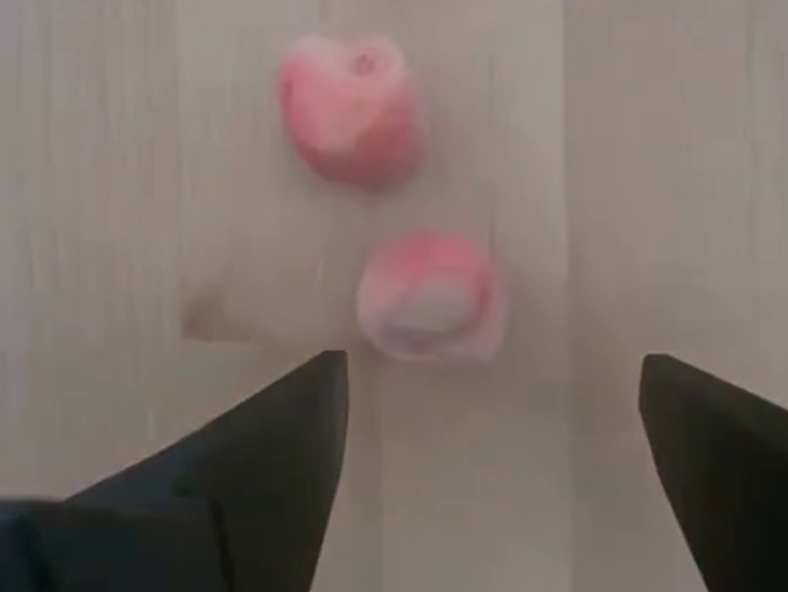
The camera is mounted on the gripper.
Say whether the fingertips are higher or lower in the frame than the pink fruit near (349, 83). lower
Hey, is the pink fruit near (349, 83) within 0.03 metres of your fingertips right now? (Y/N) N
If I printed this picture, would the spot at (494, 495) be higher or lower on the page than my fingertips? lower
